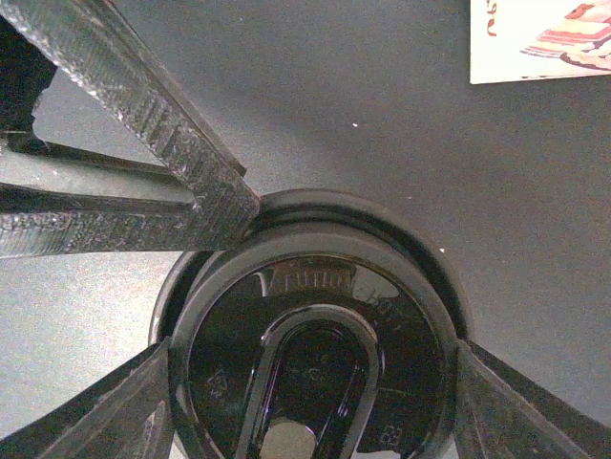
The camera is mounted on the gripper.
**Next, the distance between pixel (211, 189) and pixel (423, 386). (in centimetres)**
About 6.6 cm.

**How much larger is the depth of pixel (116, 321) than that of pixel (136, 393)? (in centimetres)**
About 13.6 cm.

**How far back from the lens is pixel (65, 258)? (in centimetres)**
About 20.3 cm.

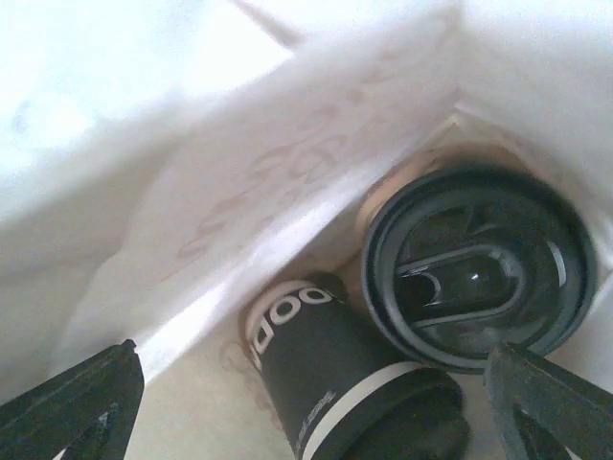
**Next, the distance between pixel (57, 427) and pixel (509, 409). (in centimetres)**
About 9.2 cm.

**How far back from the lens is pixel (574, 431)? (in centimetres)**
About 6.4 cm.

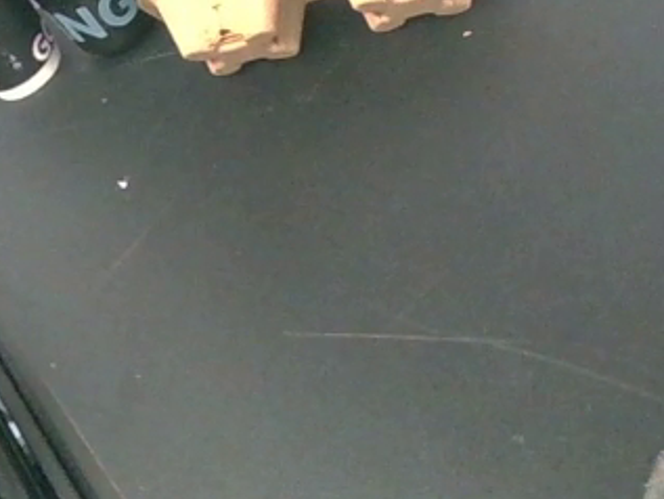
**Next, the distance between pixel (145, 78) and pixel (319, 235). (in centimetres)**
About 21.0 cm.

**How far back from the lens is pixel (145, 78)? (in centimetres)**
About 56.3 cm.

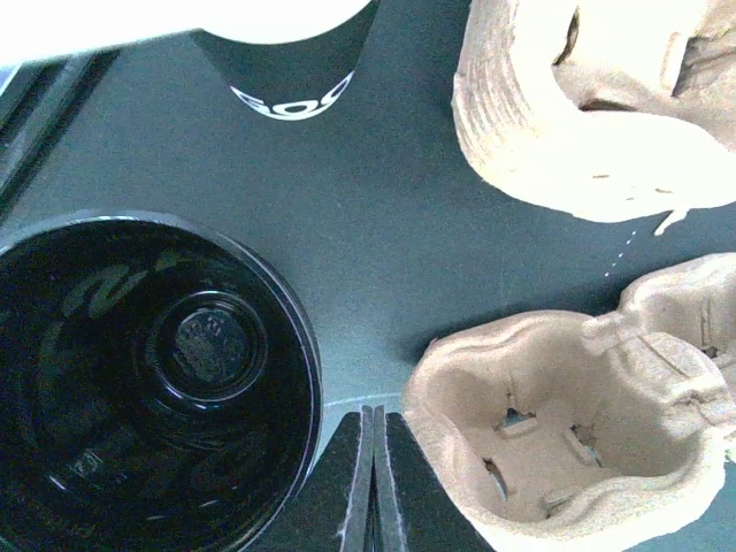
**Next, the distance between pixel (705, 293) and pixel (495, 252). (in centimetres)**
About 10.7 cm.

**How far back from the lens is pixel (495, 252)? (in centimetres)**
About 22.9 cm.

